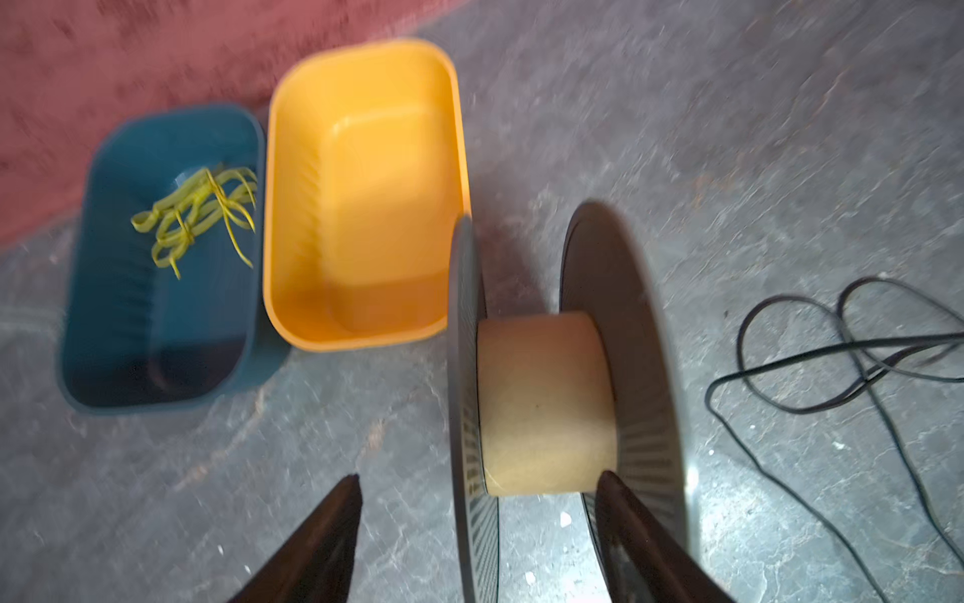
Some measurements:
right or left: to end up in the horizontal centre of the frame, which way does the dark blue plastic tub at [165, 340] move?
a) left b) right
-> b
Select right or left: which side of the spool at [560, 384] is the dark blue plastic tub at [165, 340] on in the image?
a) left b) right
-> a
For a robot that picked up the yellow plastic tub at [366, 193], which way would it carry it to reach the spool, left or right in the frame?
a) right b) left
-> a
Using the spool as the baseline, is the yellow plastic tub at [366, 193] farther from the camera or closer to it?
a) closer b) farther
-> b
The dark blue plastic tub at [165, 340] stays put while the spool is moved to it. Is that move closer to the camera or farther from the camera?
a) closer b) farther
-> b
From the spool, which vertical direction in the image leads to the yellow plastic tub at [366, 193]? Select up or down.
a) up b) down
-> a
